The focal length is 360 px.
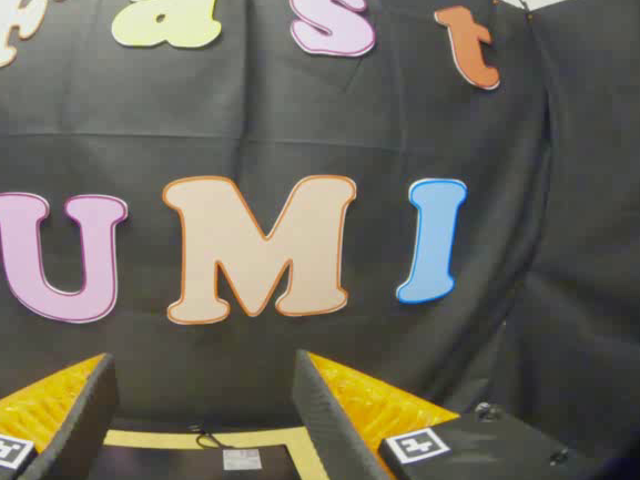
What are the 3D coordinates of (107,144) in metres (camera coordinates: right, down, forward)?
(-0.381, -0.202, 0.559)

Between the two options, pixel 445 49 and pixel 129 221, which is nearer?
pixel 129 221

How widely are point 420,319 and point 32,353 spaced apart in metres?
0.854

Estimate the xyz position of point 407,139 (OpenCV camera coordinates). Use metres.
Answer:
(0.198, -0.237, 0.739)

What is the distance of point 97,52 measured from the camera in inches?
21.14

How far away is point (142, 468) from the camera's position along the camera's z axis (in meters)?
0.371

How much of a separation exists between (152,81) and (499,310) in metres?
1.064

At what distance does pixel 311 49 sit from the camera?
2.205 feet

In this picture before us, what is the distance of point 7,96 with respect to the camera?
1.578ft

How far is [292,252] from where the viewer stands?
674 millimetres

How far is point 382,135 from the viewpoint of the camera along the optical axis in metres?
0.718

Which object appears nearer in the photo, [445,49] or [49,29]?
[49,29]

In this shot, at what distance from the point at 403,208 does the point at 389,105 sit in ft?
0.818

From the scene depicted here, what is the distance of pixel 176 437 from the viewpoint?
650mm

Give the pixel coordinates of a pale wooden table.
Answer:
(311,468)

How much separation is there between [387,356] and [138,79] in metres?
0.854

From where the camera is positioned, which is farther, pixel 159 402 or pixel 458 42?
pixel 458 42

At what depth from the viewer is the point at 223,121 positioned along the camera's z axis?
0.619 meters
